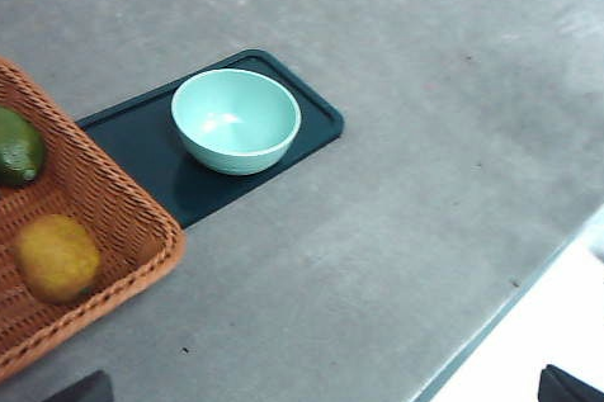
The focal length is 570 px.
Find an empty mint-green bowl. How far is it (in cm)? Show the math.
Location: (236, 118)
Edges: (178, 88), (286, 149)
Size in pixels = √((286 − 178)² + (149 − 88)²) = 124 px
Real size ≈ 12.5 cm
Distance = focal length × real size / size in pixels = 570 × 12.5 / 124 = 57.5 cm
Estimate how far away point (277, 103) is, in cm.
59.2
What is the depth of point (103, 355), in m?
0.446
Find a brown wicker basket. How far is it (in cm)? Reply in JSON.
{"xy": [130, 201], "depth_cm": 46.3}
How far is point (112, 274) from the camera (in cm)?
47.7
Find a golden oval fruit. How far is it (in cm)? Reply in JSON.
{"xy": [59, 259], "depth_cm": 42.6}
